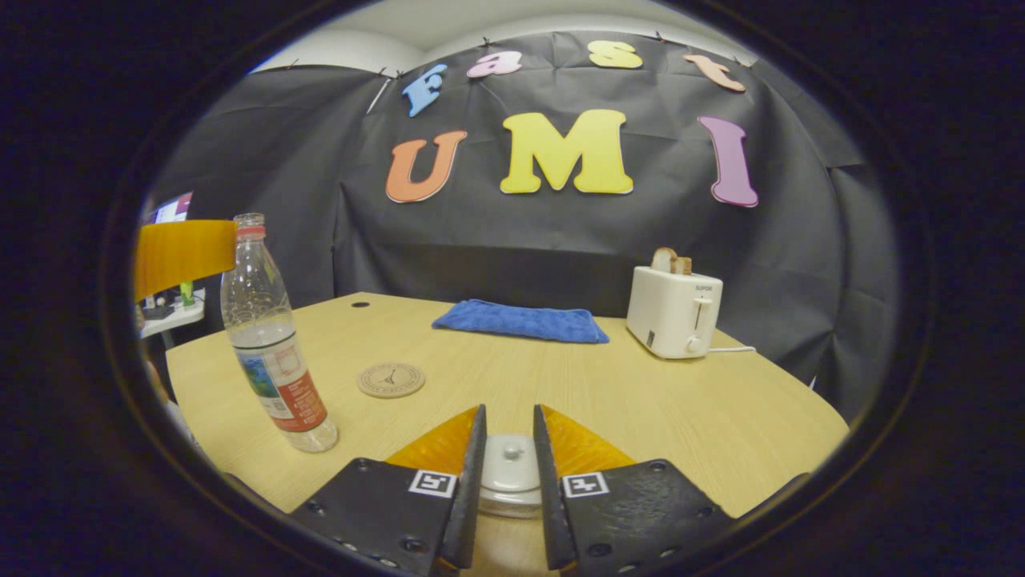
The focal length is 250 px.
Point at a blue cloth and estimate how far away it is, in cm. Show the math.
Location: (475, 315)
Opposite edges: (446, 314), (600, 328)
Span in the image = √((600 - 446)² + (328 - 314)²) = 155 px
Real span ≈ 34.3 cm
Depth = focal length × real span / span in the image = 250 × 34.3 / 155 = 55.3 cm
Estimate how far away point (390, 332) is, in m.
0.465
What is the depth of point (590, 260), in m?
0.603
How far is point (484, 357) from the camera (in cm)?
39.3
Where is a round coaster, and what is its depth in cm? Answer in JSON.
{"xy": [393, 379], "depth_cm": 28.8}
